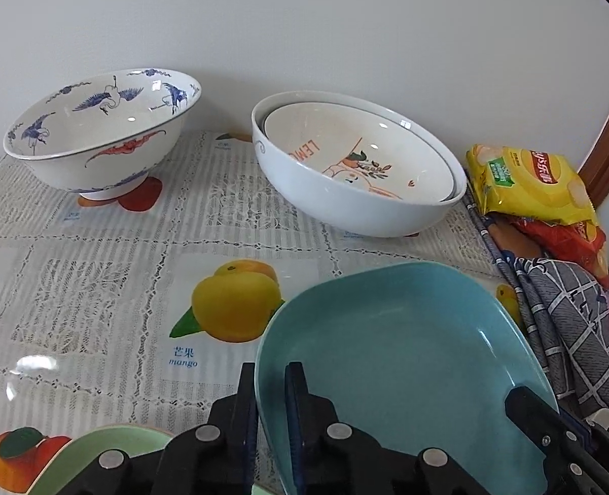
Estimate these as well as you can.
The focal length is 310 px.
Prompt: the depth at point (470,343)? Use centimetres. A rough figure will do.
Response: 16 centimetres or so.

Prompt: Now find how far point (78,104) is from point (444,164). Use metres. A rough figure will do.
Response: The distance is about 0.38 metres.

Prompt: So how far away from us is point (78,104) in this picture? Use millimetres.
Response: I'd say 242 millimetres.

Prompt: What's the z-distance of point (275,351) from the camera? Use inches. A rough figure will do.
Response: It's roughly 5 inches from the lens.

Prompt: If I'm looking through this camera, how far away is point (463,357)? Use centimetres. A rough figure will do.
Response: Looks like 15 centimetres.

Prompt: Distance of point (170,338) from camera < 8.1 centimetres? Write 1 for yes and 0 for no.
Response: 0

